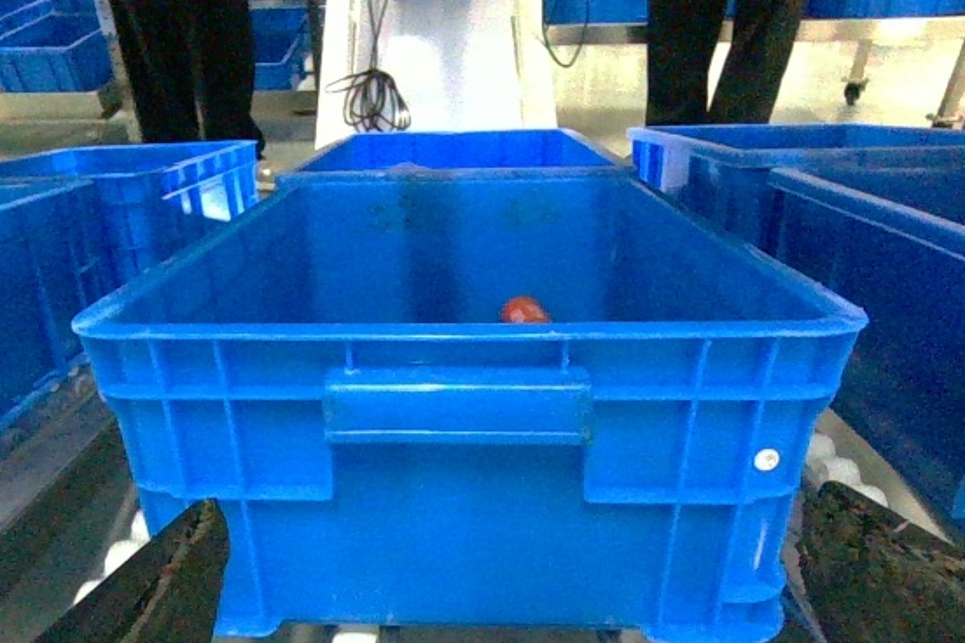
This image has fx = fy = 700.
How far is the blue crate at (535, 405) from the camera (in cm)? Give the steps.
Real span ≈ 29.0 cm
Edge pixels: (106, 397), (820, 411)
Span in the image = √((820 − 106)² + (411 − 397)²) = 714 px
Depth = focal length × real span ÷ span in the image = 700 × 29.0 ÷ 714 = 28.4 cm
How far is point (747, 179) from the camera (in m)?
0.664
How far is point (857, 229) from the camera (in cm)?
50.8
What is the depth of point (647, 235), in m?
0.573
